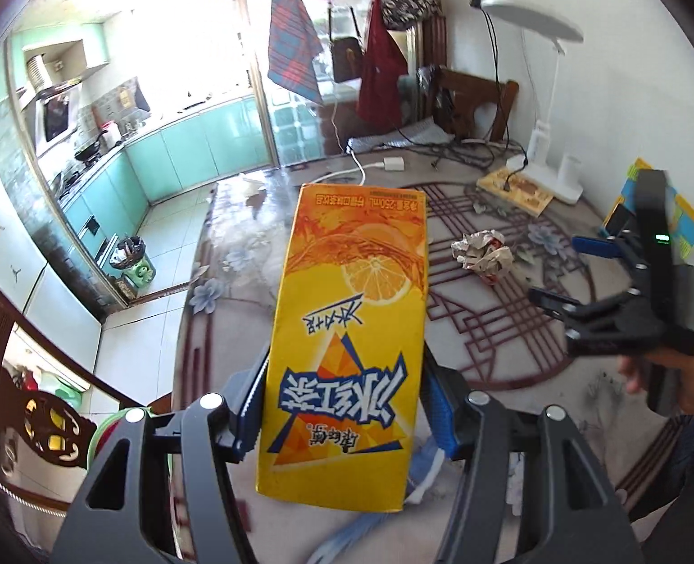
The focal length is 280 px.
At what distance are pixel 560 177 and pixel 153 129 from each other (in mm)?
2831

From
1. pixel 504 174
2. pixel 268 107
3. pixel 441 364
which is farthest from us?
pixel 268 107

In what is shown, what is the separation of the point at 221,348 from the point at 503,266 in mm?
371

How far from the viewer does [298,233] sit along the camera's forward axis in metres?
0.111

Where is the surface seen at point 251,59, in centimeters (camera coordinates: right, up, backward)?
(-35.8, 83.1, -74.5)

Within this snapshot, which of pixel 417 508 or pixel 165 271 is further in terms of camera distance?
pixel 165 271

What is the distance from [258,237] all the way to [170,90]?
285.7cm

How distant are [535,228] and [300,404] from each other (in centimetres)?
50.7

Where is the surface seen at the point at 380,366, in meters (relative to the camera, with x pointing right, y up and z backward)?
(0.011, -0.029, -0.091)

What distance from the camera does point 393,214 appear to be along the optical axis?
11.1cm

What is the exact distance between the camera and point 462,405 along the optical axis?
0.074 meters

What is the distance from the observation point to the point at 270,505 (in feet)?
0.638

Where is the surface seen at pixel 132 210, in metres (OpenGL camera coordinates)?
(-1.956, 0.640, -1.906)

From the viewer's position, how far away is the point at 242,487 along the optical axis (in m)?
0.206

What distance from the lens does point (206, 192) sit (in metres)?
2.239

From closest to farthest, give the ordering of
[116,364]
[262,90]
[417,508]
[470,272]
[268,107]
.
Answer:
[417,508] < [470,272] < [262,90] < [268,107] < [116,364]

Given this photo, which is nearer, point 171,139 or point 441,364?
point 441,364

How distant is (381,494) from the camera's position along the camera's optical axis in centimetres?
7.4

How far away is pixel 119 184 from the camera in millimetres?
1691

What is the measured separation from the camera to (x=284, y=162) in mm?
1123

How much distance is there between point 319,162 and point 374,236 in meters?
0.599

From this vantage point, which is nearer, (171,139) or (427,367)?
(427,367)

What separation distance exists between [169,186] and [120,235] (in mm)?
782
